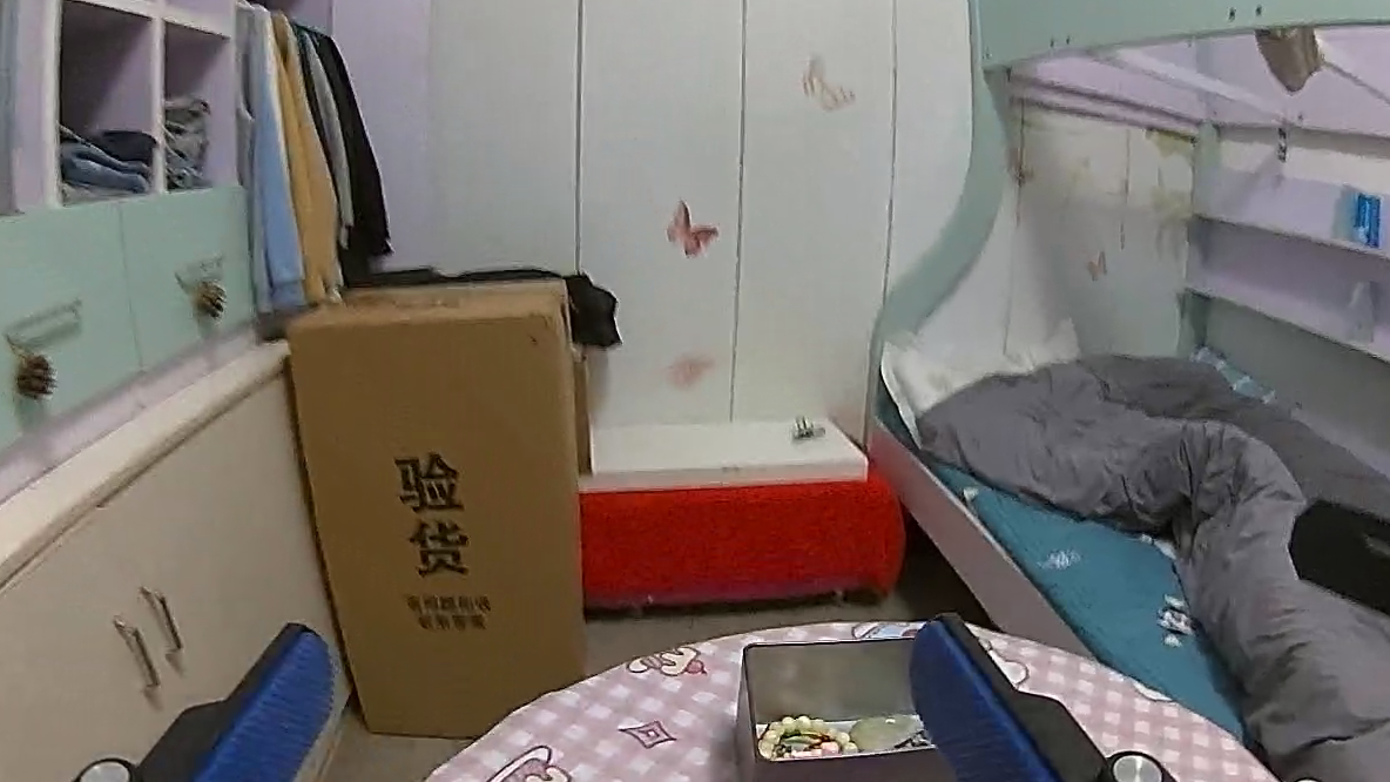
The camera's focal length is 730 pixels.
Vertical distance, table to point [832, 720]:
0 mm
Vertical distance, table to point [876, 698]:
19 mm
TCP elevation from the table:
244 mm
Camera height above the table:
322 mm
